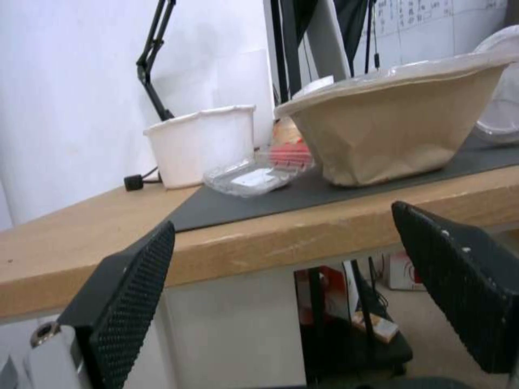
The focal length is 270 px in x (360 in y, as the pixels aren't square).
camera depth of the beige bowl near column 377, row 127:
8 in.
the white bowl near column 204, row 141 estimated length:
7 in.
